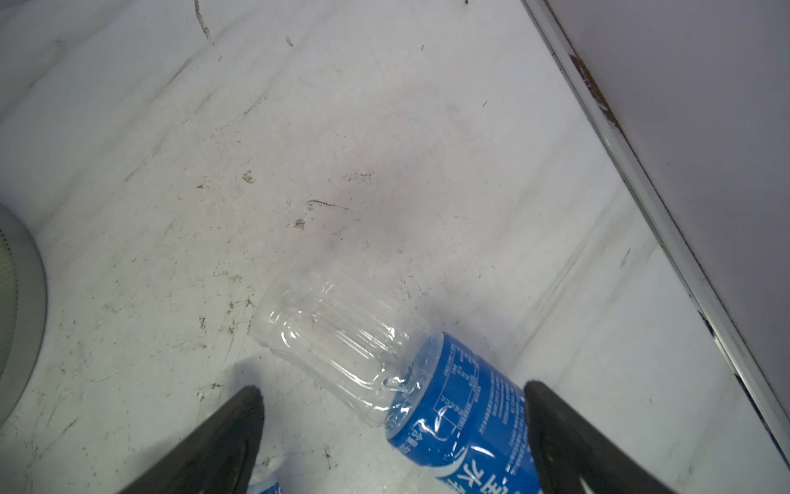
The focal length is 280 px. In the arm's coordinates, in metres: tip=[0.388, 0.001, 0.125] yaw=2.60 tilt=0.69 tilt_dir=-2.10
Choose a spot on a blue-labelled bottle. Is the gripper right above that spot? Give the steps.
Blue-labelled bottle: at (475, 445)
Going straight down, the gripper lands at: (389, 349)
Offset right in the image ≈ 0.043 m
Offset up in the image ≈ -0.035 m
Image right, in the arm's axes = (cos(yaw), sin(yaw)) = (cos(2.60), sin(2.60)) = (-0.857, 0.516)
Image up, in the arm's axes = (-sin(yaw), cos(yaw)) = (-0.516, -0.857)
Move = offset right × image right + offset up × image up = 0.043 × (-0.857, 0.516) + (-0.035) × (-0.516, -0.857) = (-0.019, 0.052) m
Goal = tip + move = (0.388, 0.001) + (-0.019, 0.052) = (0.369, 0.053) m
Distance to move = √((-0.019)² + 0.052²) = 0.055 m
Lined up (within 0.02 m)? 0.055 ≥ 0.02, so no
